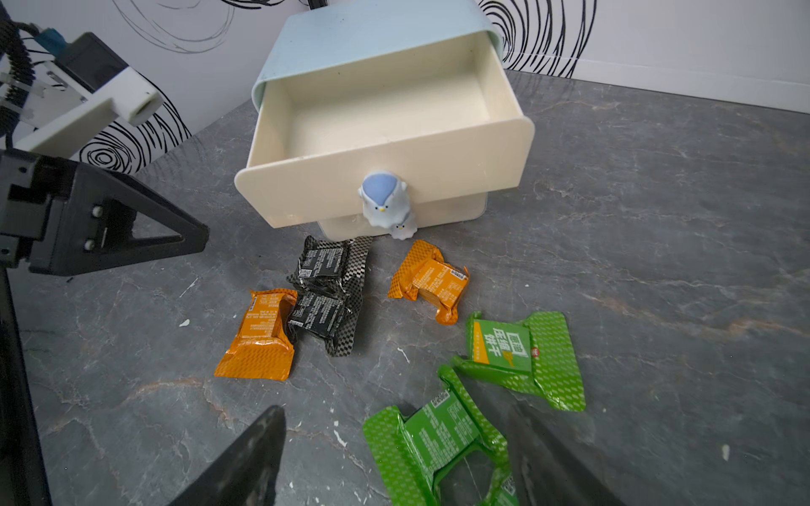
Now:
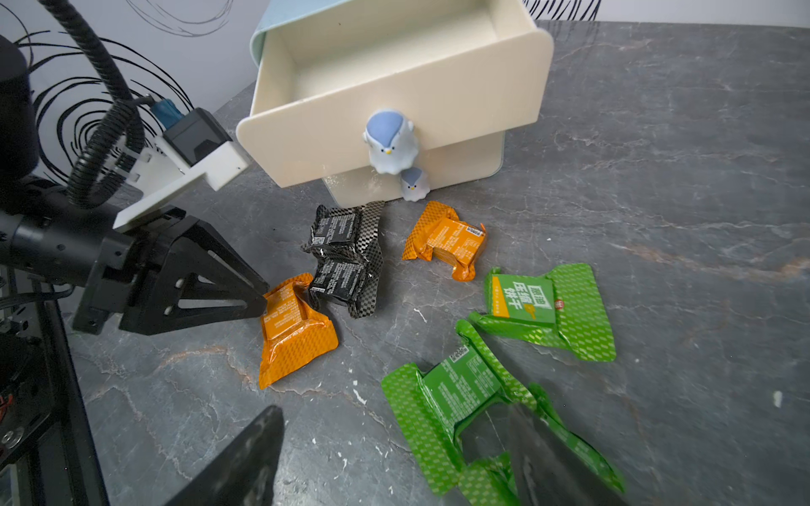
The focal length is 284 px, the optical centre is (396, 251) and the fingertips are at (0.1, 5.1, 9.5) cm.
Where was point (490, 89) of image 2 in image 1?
[478, 159]
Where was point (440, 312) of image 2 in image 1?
[423, 353]
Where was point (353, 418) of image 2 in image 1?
[333, 461]
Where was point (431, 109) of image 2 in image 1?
[424, 172]
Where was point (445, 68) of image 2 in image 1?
[438, 141]
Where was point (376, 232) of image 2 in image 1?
[363, 268]
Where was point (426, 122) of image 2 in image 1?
[418, 181]
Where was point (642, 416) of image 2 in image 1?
[608, 466]
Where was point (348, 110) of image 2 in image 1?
[344, 169]
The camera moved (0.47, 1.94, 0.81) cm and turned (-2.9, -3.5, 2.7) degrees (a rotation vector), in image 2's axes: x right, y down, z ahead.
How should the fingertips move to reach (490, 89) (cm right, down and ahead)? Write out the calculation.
Same point in image 1: (478, 159)
Lens distortion: small, but non-square pixels can throw off triangulation
Depth ~ 14.8 cm
Right of the camera ~ 4.9 cm
Down from the camera ~ -7.9 cm
Offset = (right, down, depth) - fingertips = (4.9, -7.9, 14.8) - (0.1, 5.1, 9.5) = (4.8, -13.0, 5.3) cm
Is that point where the fingertips would close? no
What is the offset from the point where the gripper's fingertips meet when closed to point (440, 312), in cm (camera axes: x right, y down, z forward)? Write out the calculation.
Same point in image 1: (423, 353)
Lens distortion: small, but non-square pixels can throw off triangulation
Depth ~ 23.1 cm
Right of the camera ~ 3.6 cm
Down from the camera ~ 4.6 cm
Offset = (right, down, depth) - fingertips = (3.6, 4.6, 23.1) - (0.1, 5.1, 9.5) = (3.5, -0.5, 13.6) cm
Is that point where the fingertips would close? no
